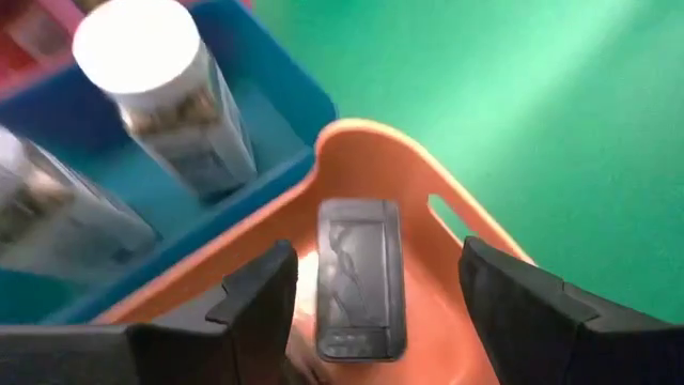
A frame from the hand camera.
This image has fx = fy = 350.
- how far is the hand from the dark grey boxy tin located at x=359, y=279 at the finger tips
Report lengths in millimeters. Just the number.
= 11
